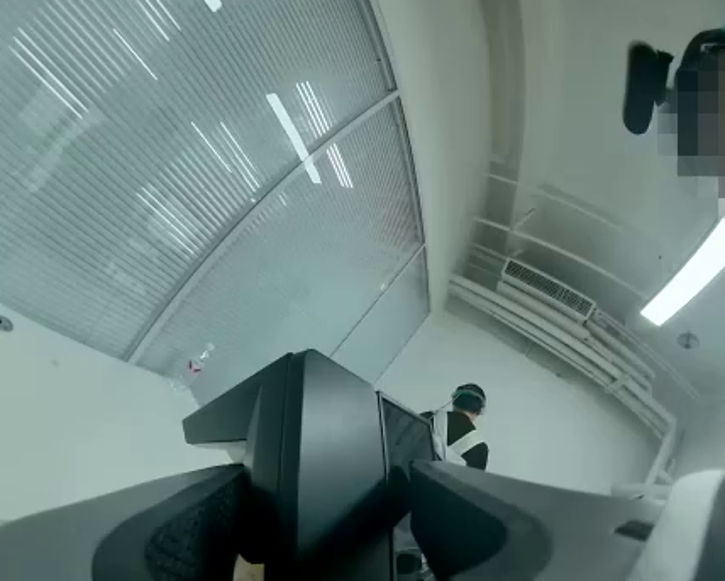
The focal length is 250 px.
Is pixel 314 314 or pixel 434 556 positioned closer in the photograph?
pixel 434 556

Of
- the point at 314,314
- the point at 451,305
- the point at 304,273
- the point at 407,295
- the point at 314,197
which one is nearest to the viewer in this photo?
the point at 314,197

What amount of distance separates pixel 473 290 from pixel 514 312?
50.1 centimetres

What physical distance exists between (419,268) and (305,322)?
1.237 meters

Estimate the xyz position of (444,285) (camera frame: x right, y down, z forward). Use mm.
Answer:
(926, -71, 2907)

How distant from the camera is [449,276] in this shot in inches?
114.62

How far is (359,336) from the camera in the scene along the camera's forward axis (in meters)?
1.917

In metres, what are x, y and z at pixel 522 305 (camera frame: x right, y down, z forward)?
(1.635, 0.104, 2.472)

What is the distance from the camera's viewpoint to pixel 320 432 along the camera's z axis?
9.1 cm

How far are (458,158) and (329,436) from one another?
2244mm

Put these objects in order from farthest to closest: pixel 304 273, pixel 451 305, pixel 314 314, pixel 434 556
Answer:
pixel 451 305, pixel 314 314, pixel 304 273, pixel 434 556

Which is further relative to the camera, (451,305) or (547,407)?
(451,305)

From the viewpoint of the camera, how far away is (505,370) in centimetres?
263.9

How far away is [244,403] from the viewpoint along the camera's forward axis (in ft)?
0.340

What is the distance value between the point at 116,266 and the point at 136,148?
1.168 ft

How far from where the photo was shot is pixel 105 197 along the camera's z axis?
19.73 inches

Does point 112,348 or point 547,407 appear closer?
point 112,348

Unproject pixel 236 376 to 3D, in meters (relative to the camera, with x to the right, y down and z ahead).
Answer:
(-0.625, 0.418, 1.117)

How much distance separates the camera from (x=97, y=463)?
0.273 meters

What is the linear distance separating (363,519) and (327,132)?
1200 mm

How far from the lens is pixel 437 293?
287.3 cm

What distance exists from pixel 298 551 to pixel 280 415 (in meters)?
0.053

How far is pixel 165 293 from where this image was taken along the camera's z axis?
0.738 m
